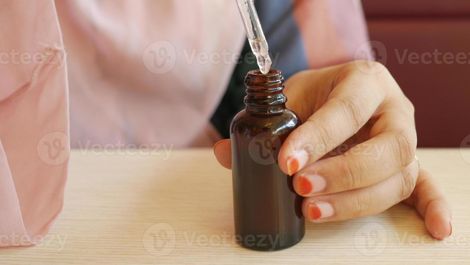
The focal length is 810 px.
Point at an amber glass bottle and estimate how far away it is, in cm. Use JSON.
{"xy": [261, 168], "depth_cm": 36.9}
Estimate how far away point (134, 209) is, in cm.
42.7
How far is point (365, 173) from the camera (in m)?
0.387
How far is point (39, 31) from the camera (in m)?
0.433
